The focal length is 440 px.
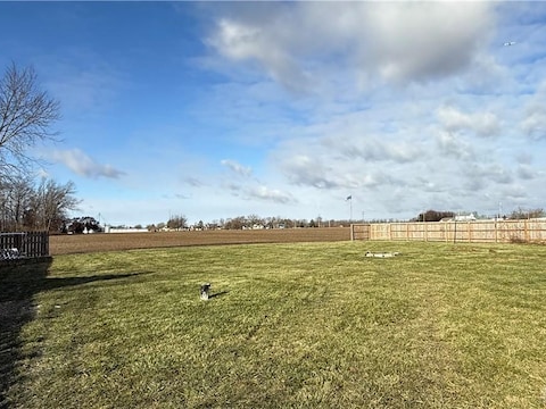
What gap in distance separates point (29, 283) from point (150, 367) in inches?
334

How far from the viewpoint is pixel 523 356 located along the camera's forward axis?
5278 millimetres

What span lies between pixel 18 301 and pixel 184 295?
10.7 feet

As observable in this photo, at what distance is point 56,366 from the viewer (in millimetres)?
5012

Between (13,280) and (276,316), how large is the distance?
30.4 ft

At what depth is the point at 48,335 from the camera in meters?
6.25

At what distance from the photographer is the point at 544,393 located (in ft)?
14.0

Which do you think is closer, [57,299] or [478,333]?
[478,333]

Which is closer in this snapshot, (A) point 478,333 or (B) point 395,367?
(B) point 395,367

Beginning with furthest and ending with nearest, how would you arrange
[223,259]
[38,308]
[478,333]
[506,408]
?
1. [223,259]
2. [38,308]
3. [478,333]
4. [506,408]

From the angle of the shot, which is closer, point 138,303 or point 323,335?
point 323,335

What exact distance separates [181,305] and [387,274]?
655 centimetres

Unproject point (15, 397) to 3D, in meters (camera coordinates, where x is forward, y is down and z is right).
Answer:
(4.21, 1.81, -2.41)

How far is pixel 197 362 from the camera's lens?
17.0 feet

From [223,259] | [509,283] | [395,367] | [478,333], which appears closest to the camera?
[395,367]

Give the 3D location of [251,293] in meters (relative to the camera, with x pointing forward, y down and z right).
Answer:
(9.40, 1.92, -0.44)

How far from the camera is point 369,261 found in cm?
1665

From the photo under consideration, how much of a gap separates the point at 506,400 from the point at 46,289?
10.0m

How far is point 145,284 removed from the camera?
11.1 meters

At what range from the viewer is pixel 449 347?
571cm

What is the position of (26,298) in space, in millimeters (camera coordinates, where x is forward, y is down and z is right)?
(9365, 1963, -5130)

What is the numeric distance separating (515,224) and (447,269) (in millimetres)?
17784

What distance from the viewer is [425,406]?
4.04m
